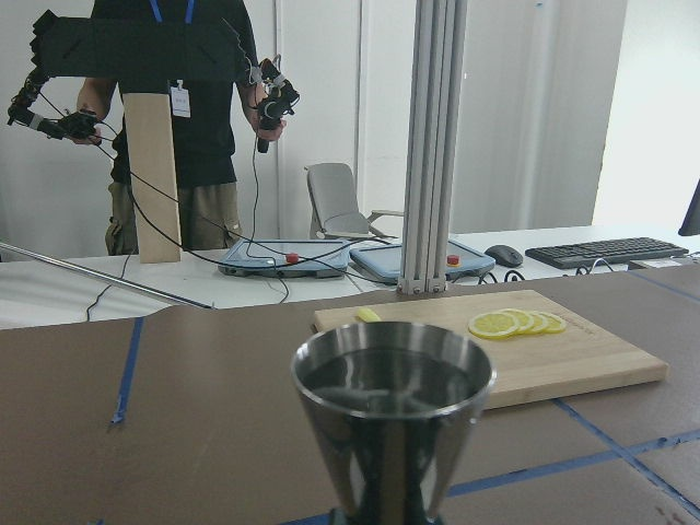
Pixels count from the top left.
| depth to the spot at pixel (611,378) (m) | 0.510 |
| depth to the liquid-filled metal cup at (393,406) (m) | 0.191 |
| depth to the spot at pixel (680,377) (m) | 0.536 |
